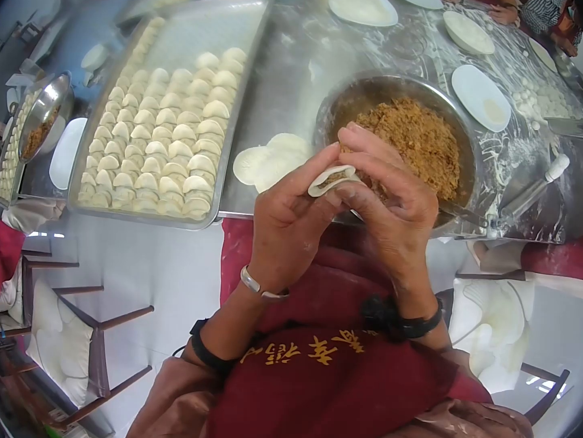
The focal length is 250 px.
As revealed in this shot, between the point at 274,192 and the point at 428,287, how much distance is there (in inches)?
7.43

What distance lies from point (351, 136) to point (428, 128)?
8.30 inches

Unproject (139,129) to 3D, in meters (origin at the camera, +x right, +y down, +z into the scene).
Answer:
(-0.301, -0.174, 0.399)

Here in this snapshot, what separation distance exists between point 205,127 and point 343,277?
349 millimetres

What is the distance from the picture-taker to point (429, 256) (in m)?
1.117

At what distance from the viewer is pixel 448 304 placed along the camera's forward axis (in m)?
0.559

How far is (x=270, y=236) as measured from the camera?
0.672 feet

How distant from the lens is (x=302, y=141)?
1.347ft

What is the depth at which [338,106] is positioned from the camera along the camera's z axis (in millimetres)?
361

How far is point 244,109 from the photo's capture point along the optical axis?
16.12 inches

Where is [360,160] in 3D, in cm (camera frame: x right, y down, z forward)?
(5.6, -4.8, 19.6)

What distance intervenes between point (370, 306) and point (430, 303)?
0.076 m

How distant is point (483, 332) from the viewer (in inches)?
17.78

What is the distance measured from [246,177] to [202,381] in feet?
1.019

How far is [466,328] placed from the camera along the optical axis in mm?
461

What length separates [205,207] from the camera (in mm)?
388

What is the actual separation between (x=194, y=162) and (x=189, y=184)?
0.133 feet

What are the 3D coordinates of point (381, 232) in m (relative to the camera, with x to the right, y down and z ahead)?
(0.076, 0.011, 0.203)
